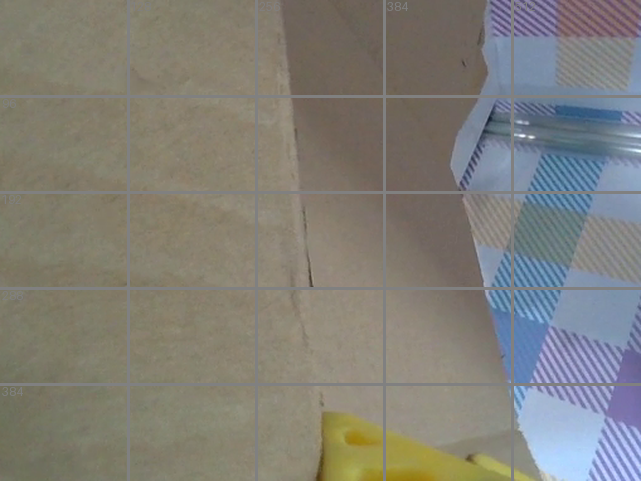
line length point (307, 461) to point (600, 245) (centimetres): 71.5
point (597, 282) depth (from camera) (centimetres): 65.5
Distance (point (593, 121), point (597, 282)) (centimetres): 24.0
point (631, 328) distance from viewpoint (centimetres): 61.5
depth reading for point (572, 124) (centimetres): 73.8
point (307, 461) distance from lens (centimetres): 7.2
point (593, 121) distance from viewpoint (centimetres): 72.2
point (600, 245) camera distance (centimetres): 67.6
